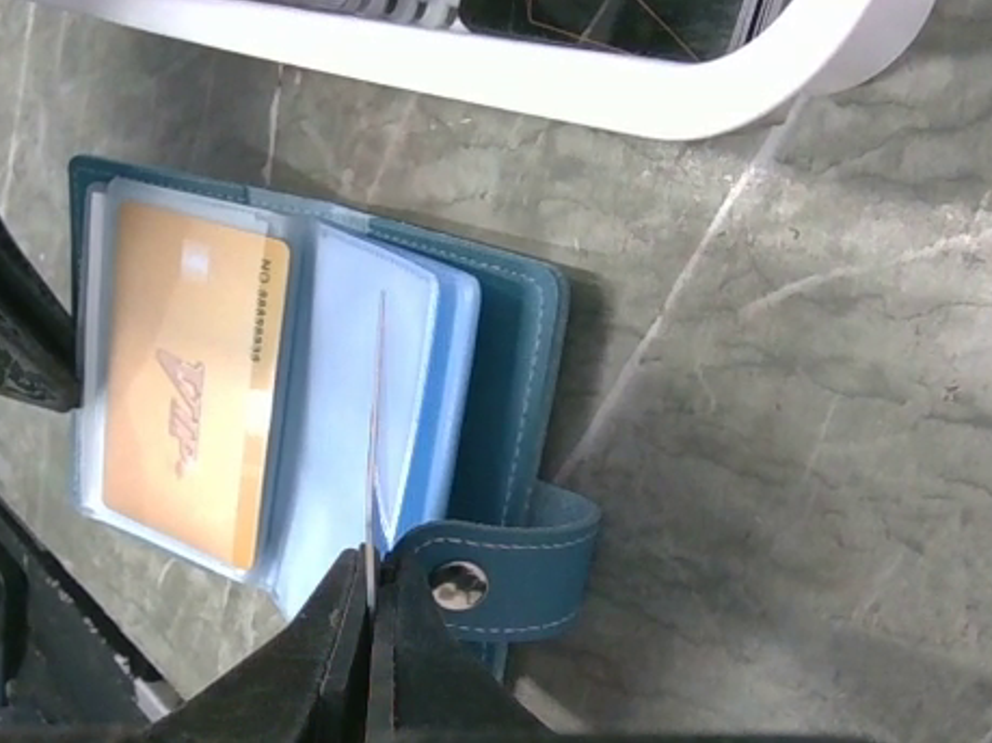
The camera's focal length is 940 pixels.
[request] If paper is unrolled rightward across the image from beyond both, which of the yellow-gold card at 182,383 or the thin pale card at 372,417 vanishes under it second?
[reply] the thin pale card
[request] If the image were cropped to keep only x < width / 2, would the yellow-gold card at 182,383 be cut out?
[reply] no
